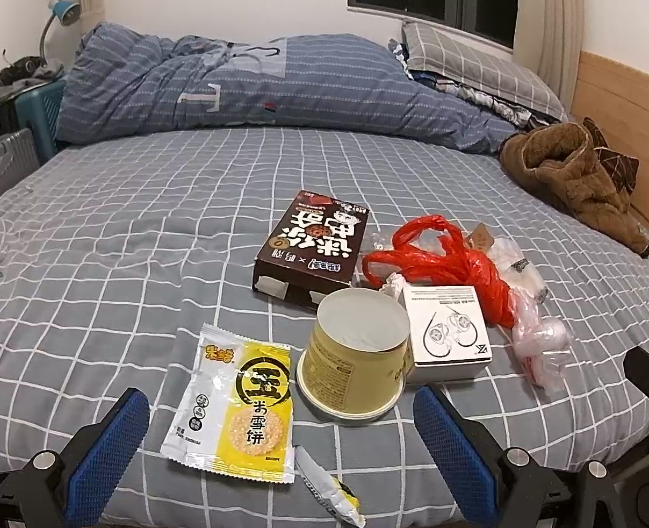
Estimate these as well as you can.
Query: Along the viewing direction, how far away is point 240,345 in centimetres? Reply in plain English.
Result: It's roughly 24.6 cm from the lens.
Query: In three-dimensional space, how far apart are point 411,514 and point 191,477 in centimetres? Reply in plain English.
Result: It comes to 16.7 cm.
Query: For this image, determine the depth of point 411,514. [centimetres] Reply in plain English.
Result: Looks like 19.1 cm.
Query: Tell me the distance between point 71,295 and point 302,527. [centimetres] Reply in plain English.
Result: 32.5 cm
Query: Which object, point 127,186 or point 302,527, has more distance to the camera? Reply in plain English.
Result: Point 127,186.
